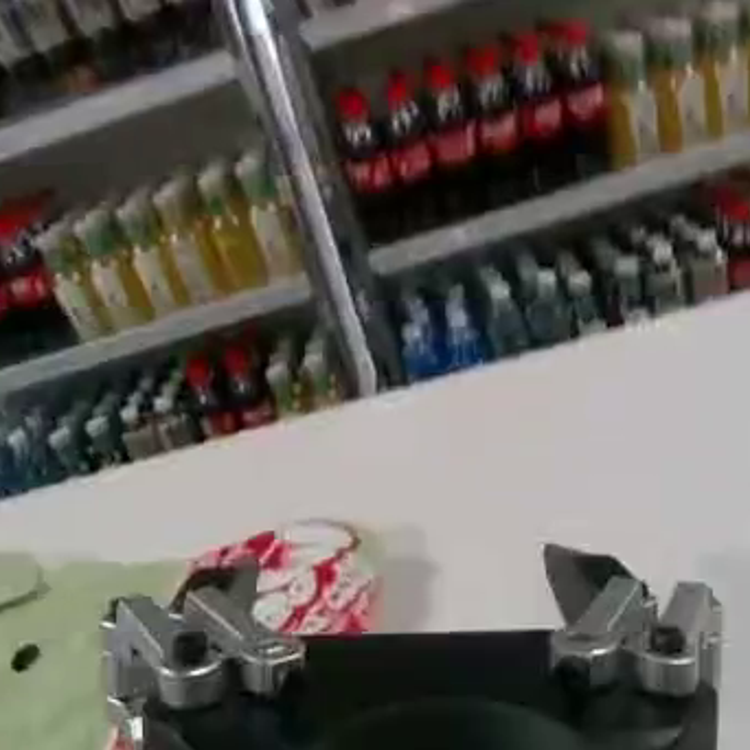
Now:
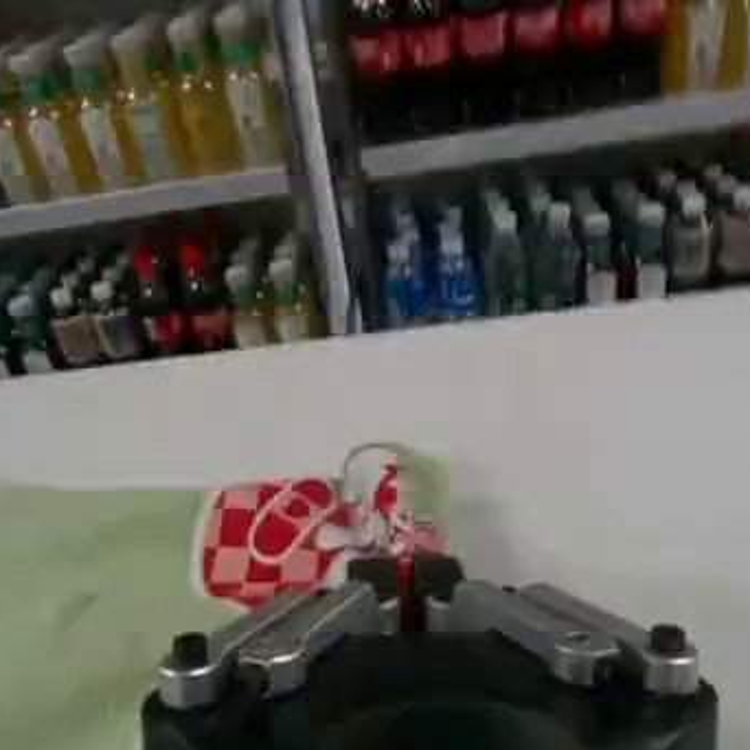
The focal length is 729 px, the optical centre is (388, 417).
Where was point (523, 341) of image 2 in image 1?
[492, 378]
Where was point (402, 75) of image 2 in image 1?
[392, 188]
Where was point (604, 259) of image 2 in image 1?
[592, 310]
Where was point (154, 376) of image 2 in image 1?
[235, 443]
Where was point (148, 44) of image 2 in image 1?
[183, 196]
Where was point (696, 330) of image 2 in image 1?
[612, 351]
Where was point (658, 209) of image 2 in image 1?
[633, 260]
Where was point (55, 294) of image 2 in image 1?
[124, 412]
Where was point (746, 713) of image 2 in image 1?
[618, 560]
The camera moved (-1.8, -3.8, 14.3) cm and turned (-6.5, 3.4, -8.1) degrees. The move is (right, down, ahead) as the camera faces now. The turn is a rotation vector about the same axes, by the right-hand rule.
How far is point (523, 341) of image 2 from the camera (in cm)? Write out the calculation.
Same point in image 1: (492, 378)
Lens distortion: small
Without the rotation = (492, 378) rotated by (6.5, -3.4, 8.1) degrees = (460, 307)
Shift in x = 460 - 523 = -63 px
Pixels from centre = 460 - 388 = 72 px
Depth = (focal length * move right - pixels from centre * move ahead) / shift = (729 * (-1.8) - 72 * 14.3) / (-63) = (-1312.2 - 1029.6) / (-63) = -2341.8 / (-63) = 37.2 cm
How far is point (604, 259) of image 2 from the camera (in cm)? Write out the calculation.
Same point in image 1: (592, 310)
Lens distortion: small
Without the rotation = (592, 310) rotated by (6.5, -3.4, 8.1) degrees = (569, 254)
Shift in x = 569 - 604 = -35 px
Pixels from centre = 569 - 388 = 181 px
Depth = (focal length * move right - pixels from centre * move ahead) / shift = (729 * (-1.8) - 181 * 14.3) / (-35) = (-1312.2 - 2588.3) / (-35) = -3900.5 / (-35) = 111.4 cm
